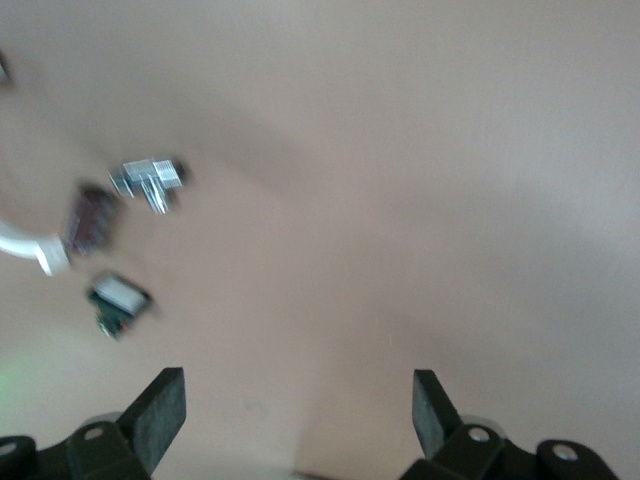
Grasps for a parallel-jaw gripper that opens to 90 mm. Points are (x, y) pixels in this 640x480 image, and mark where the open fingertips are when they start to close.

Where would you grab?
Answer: [[70, 204], [123, 233]]

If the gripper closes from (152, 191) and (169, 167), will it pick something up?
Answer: No

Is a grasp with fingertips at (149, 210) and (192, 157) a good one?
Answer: Yes

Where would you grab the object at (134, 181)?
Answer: [[141, 150], [175, 219]]

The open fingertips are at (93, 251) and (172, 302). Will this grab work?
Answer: No

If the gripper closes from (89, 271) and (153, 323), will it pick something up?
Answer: Yes

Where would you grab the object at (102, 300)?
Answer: [[92, 282], [146, 319]]

